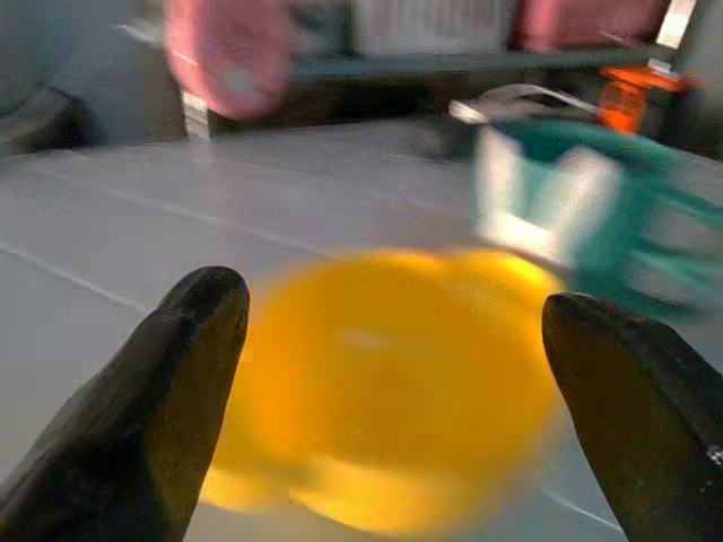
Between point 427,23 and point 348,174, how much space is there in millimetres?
279

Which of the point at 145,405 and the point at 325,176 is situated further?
the point at 325,176

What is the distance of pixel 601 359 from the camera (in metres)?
0.08

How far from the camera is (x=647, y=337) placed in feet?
0.24

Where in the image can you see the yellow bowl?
(383, 383)

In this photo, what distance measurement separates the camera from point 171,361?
0.212ft

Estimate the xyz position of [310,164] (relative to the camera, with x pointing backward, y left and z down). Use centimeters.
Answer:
(-49.6, 5.4, -11.5)

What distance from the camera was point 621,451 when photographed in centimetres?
7.2

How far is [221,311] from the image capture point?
8.4 centimetres

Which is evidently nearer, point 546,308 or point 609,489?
point 609,489

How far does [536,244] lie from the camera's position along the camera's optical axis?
228mm

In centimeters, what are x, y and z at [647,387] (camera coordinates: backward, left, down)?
(-6.6, -4.2, 1.7)

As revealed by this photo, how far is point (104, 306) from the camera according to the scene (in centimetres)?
26.7

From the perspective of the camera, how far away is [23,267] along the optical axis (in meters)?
0.31

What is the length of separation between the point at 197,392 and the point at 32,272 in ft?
0.99

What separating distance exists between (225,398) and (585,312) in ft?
0.23

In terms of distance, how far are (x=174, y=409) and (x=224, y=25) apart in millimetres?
514

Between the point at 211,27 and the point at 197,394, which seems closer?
the point at 197,394
